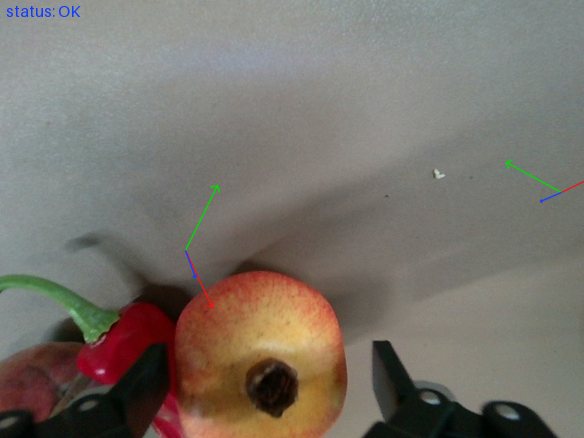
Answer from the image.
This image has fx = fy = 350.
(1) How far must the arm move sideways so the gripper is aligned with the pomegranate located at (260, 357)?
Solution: 1 mm to the left
